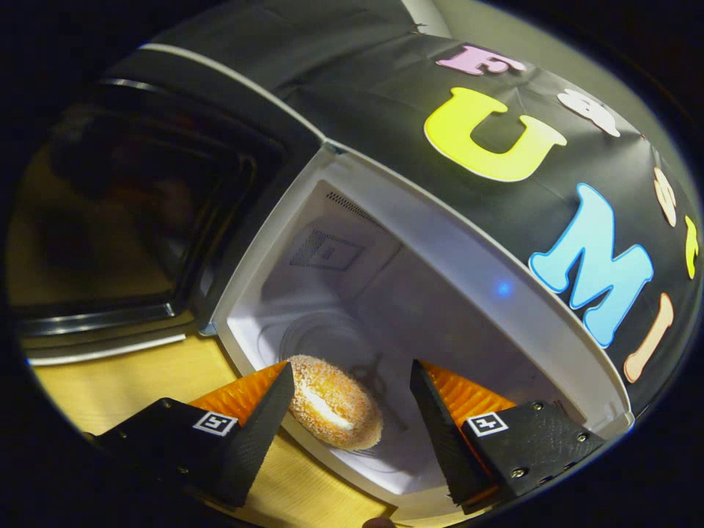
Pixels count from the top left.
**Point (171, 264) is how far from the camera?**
The camera is 13.2 cm from point (171, 264).

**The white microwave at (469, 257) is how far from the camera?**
The camera is 10.2 cm from the white microwave at (469, 257).

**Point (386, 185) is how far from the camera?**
The camera is 12.7 cm from point (386, 185).

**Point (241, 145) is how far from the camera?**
The camera is 10.4 cm from point (241, 145).

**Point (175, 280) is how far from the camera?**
The camera is 14.5 cm from point (175, 280).

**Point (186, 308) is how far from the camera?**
The camera is 16.2 cm from point (186, 308).

